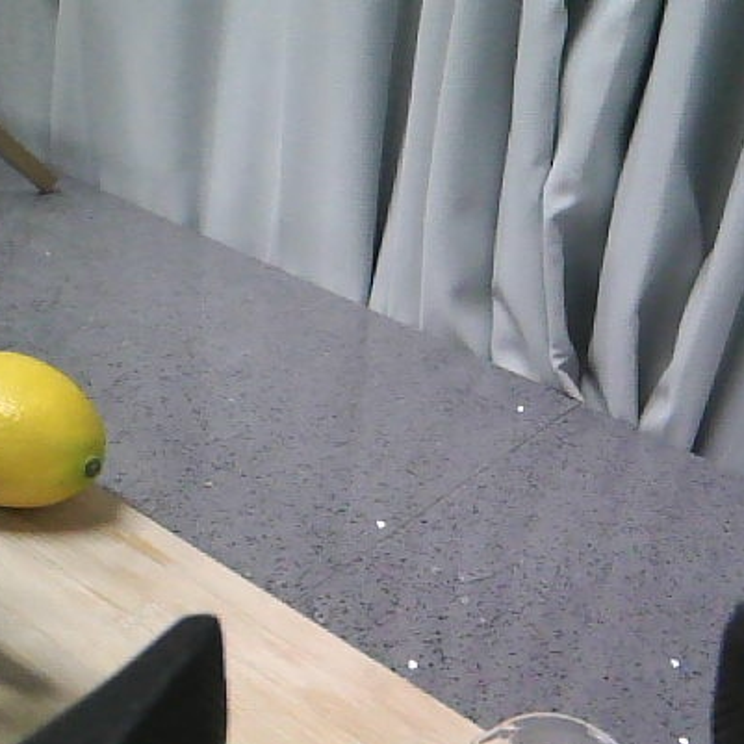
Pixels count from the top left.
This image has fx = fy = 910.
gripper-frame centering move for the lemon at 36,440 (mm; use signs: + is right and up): [-181, -66]
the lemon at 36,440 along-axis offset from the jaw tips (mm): 253
